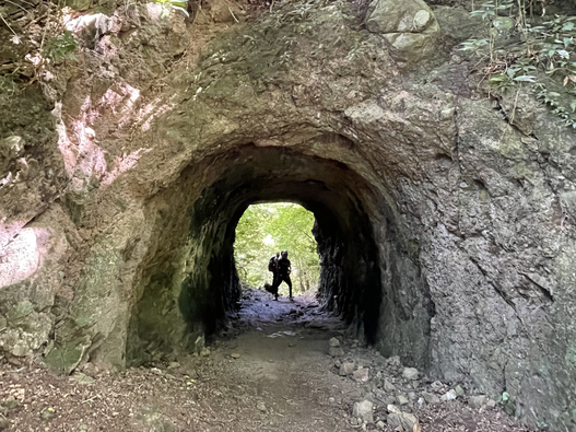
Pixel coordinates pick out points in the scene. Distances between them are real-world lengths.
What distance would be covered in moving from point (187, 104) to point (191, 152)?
0.50 metres

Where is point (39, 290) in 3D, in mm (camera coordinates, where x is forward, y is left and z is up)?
(3265, 2070, -620)

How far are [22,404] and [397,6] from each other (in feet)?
15.1

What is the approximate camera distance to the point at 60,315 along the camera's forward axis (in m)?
3.42

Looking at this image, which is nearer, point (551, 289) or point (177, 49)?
point (551, 289)

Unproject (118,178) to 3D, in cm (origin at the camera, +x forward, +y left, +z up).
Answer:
(382, 165, 36)

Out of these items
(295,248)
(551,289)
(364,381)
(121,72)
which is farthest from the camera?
(295,248)

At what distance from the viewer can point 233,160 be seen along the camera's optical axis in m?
5.55

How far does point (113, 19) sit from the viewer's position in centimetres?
366

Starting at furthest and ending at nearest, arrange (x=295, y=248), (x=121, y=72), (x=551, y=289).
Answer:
(x=295, y=248) → (x=121, y=72) → (x=551, y=289)

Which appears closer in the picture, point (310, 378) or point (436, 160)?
point (436, 160)

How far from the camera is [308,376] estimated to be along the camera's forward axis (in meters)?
4.92

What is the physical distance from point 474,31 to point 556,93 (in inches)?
43.5

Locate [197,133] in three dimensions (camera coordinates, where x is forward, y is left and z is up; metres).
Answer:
(4.13, 0.96, 0.87)

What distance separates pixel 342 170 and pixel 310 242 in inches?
482

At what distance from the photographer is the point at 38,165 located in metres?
3.30

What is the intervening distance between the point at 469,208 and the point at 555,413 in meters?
1.78

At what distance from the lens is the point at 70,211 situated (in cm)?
357

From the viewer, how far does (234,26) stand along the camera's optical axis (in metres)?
4.13

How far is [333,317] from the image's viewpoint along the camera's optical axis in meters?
8.88

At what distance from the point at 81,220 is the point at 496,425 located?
158 inches

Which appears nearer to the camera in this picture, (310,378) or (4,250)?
(4,250)

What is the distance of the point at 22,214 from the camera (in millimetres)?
3233
